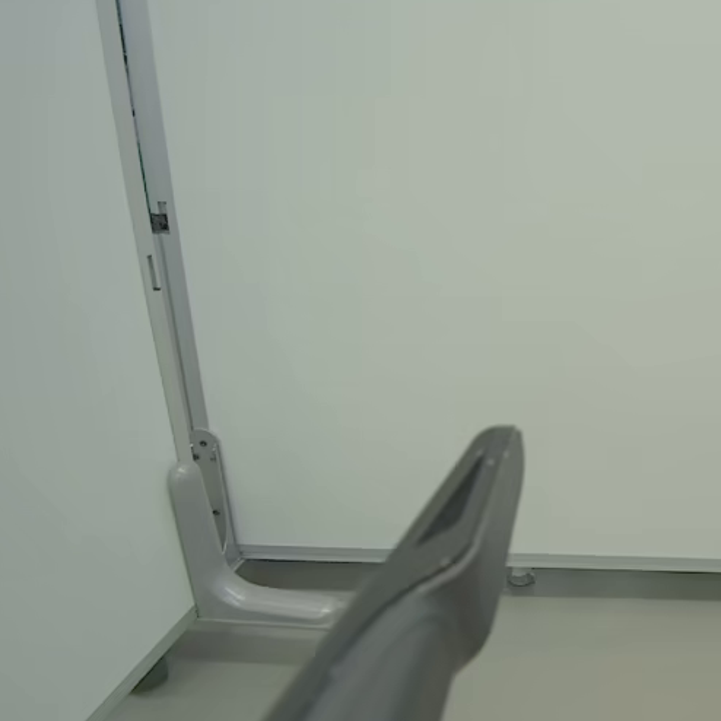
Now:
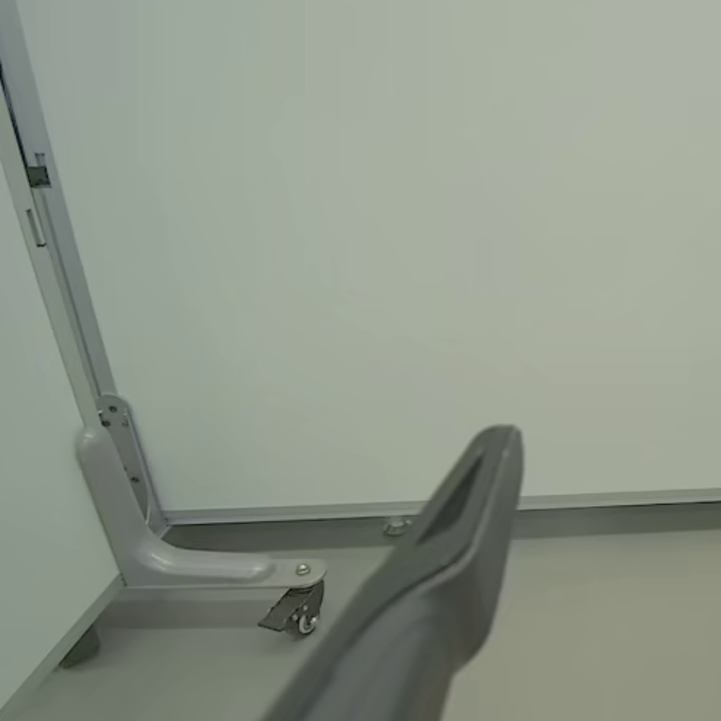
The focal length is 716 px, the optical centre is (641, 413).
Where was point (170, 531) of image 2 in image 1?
[243, 565]
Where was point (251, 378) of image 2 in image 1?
[334, 422]
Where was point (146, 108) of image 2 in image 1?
[263, 166]
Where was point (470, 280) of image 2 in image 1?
[550, 341]
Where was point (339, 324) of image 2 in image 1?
[421, 376]
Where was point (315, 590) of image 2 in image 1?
hidden
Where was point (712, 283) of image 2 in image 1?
out of view
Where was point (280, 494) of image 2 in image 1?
[350, 535]
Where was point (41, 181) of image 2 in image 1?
[162, 227]
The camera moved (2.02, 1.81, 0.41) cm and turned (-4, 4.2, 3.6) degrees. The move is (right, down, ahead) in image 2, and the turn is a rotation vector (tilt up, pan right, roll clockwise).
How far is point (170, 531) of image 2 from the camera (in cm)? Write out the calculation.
Same point in image 1: (243, 565)
Lens distortion: too large to triangulate
Depth by eye ≈ 88.5 cm
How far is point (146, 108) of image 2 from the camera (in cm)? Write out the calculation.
Same point in image 1: (263, 166)
Lens distortion: too large to triangulate
Depth by eye ≈ 68.2 cm
